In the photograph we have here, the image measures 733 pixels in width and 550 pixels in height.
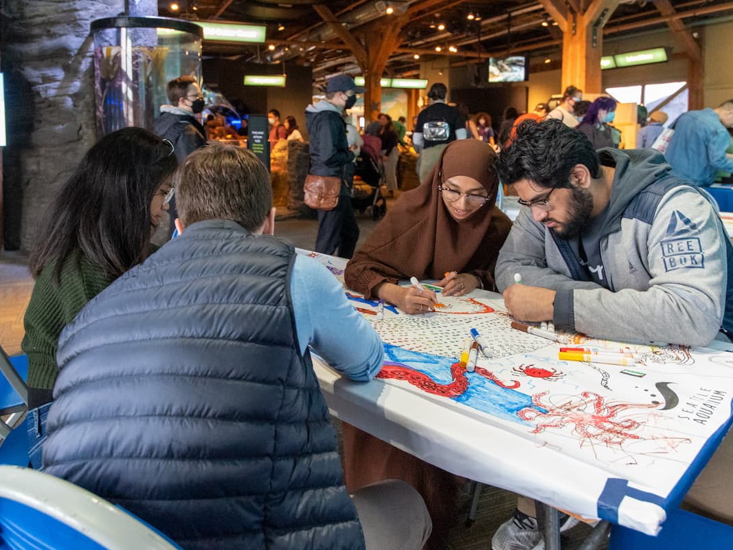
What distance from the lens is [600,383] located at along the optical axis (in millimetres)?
1501

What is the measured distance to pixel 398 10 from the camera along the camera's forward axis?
11.6 meters

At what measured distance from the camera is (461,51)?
1976cm

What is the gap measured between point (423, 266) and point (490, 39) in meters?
18.4

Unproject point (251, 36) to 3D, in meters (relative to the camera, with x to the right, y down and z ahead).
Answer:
(-1.99, -4.13, 11.49)

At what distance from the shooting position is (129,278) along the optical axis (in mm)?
1148

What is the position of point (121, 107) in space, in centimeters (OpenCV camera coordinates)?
(-246, -168, 663)

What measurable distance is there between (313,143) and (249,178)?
437 cm

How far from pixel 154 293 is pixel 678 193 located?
143 centimetres

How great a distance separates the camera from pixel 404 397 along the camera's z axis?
1435 millimetres

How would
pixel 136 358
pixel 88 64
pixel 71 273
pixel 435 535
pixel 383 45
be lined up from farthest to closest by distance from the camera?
pixel 383 45 → pixel 88 64 → pixel 435 535 → pixel 71 273 → pixel 136 358

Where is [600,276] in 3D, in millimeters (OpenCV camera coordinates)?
(715, 3, 2039)

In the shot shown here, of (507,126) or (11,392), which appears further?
(507,126)

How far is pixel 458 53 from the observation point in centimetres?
1979

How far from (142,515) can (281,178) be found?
987cm

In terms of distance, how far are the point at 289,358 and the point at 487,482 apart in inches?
18.1

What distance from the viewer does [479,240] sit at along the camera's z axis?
2445 mm

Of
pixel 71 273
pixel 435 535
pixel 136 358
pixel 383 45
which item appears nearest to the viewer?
pixel 136 358

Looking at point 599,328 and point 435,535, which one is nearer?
point 599,328

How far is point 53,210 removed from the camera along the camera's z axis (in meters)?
1.73

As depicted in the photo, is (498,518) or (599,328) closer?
(599,328)

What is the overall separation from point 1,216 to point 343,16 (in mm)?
9207

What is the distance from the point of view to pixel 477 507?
2.39m
